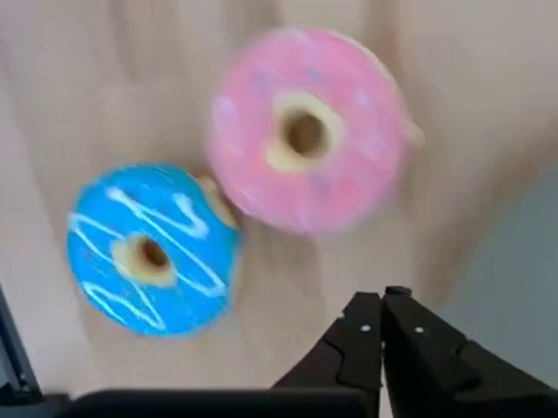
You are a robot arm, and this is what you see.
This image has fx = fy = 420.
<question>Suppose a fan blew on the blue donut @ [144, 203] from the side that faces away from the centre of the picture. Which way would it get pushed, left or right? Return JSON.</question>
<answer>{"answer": "right"}</answer>
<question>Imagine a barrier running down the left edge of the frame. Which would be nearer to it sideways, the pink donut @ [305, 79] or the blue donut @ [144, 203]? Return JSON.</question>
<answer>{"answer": "the blue donut"}</answer>
